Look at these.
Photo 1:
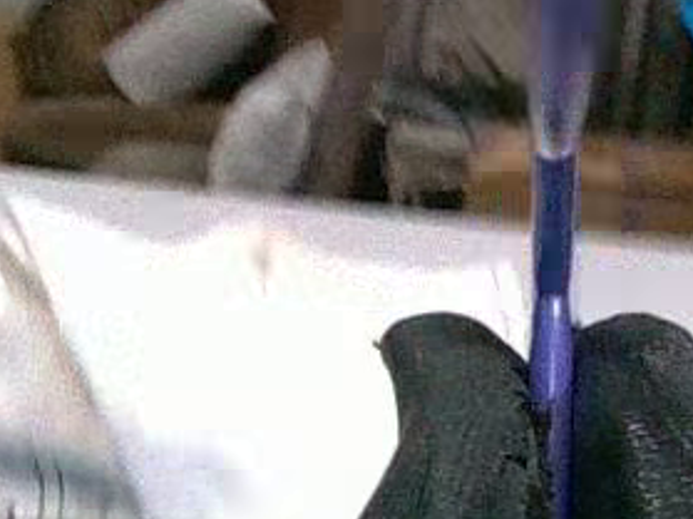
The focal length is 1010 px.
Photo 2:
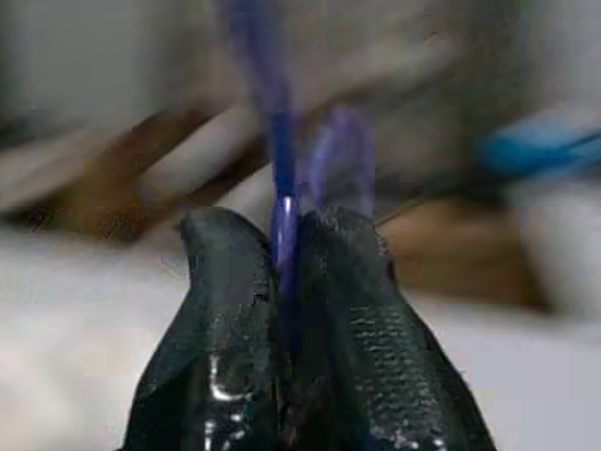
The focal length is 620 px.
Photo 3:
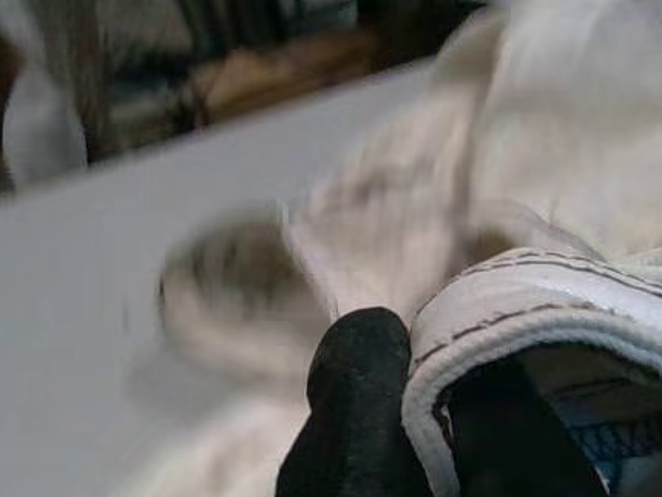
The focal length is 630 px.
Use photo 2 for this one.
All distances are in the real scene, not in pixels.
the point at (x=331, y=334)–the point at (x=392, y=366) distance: 0.8 cm
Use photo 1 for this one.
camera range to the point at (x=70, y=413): 30.5 cm
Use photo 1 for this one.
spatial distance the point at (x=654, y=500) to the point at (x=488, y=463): 1.2 cm
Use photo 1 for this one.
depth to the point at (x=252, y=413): 27.2 cm
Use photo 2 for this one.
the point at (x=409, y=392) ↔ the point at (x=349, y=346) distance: 0.8 cm
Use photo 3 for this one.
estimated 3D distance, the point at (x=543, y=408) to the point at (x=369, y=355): 2.1 cm
